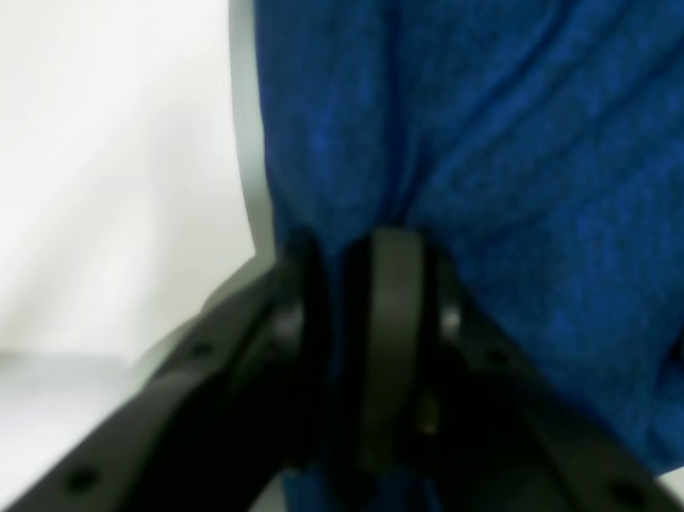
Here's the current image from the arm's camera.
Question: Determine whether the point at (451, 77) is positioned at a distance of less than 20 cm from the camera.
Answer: Yes.

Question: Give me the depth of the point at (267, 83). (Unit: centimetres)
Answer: 10.6

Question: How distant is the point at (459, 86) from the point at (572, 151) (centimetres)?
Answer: 2.7

